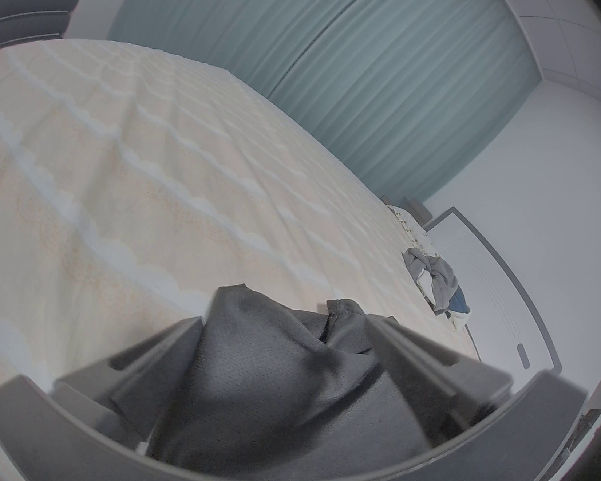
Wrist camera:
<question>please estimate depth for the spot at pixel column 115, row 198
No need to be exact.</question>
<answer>9 cm</answer>
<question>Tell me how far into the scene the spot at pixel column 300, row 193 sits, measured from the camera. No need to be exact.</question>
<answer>31 cm</answer>
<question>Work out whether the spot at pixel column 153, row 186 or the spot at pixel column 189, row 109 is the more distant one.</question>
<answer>the spot at pixel column 189, row 109</answer>
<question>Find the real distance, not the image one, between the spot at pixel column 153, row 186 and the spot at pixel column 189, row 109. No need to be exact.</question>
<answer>20 cm</answer>
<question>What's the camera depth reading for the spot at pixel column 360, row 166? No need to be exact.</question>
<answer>149 cm</answer>
